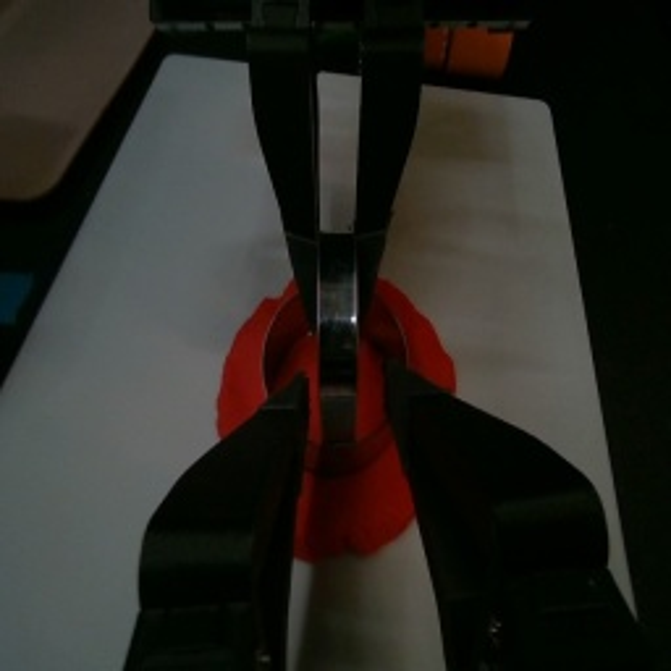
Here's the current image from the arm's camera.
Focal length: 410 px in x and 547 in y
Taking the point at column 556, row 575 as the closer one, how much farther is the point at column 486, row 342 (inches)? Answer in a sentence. The camera's distance to the point at column 486, row 342 is greater than its distance to the point at column 556, row 575 by 4.4 in.
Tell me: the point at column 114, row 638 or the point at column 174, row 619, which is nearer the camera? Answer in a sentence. The point at column 114, row 638 and the point at column 174, row 619 differ in depth, and the closer of them is the point at column 174, row 619.
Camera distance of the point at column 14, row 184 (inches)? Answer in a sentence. The z-distance from the camera to the point at column 14, row 184 is 8.3 in.
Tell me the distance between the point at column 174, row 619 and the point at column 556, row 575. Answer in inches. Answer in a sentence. The distance of the point at column 174, row 619 from the point at column 556, row 575 is about 2.6 in.
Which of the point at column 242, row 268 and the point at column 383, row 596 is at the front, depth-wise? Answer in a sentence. Comparing the point at column 242, row 268 with the point at column 383, row 596, the nearer to the camera is the point at column 383, row 596.
